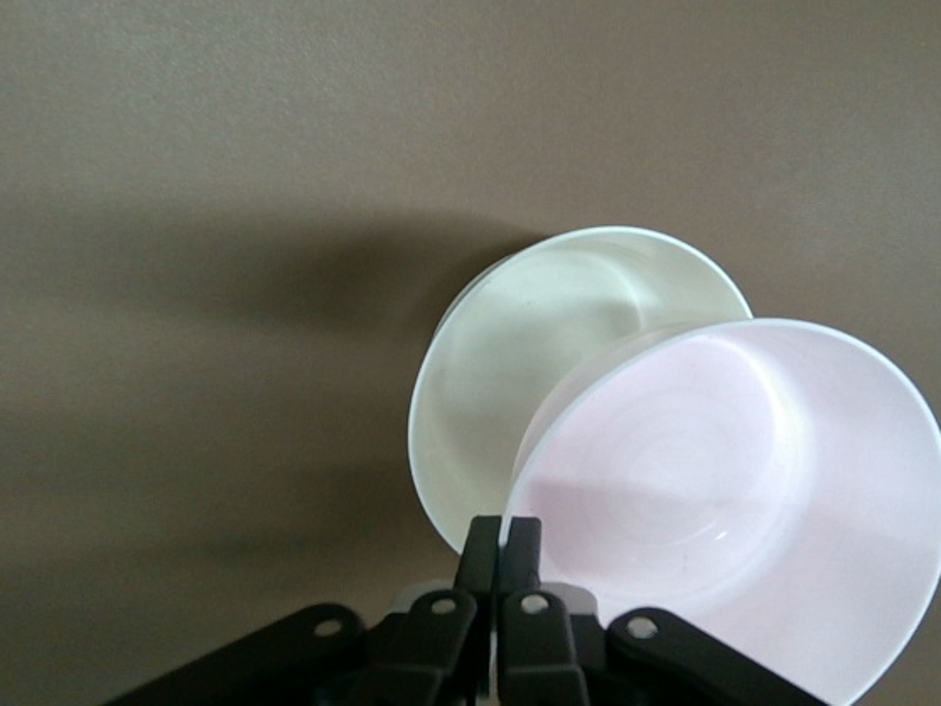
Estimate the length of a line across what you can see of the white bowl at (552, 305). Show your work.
True size ≈ 12.3 cm
Edges: (410, 461), (680, 243)
Size in the image = √((680 − 410)² + (461 − 243)²) = 347 px
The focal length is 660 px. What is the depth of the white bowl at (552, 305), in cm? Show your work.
Depth = focal length × true size / size in the image = 660 × 12.3 / 347 = 23.4 cm
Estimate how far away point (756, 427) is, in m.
0.196
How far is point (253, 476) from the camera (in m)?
0.219
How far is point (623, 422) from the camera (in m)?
0.190
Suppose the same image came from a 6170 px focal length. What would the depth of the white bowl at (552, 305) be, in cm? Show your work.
Depth = focal length × true size / size in the image = 6170 × 12.3 / 347 = 218.7 cm
